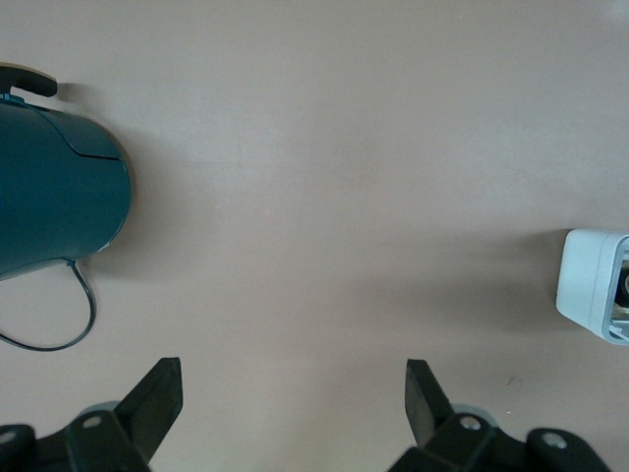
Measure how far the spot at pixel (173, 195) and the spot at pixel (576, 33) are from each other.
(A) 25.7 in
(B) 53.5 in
A
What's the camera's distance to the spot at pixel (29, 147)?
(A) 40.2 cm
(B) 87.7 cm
A
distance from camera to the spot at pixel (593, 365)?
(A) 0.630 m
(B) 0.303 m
A
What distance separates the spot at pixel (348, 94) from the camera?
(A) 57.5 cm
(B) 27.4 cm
A
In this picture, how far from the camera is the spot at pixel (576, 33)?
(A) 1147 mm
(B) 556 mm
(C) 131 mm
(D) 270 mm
B
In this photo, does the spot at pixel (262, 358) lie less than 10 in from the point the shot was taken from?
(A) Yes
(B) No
B
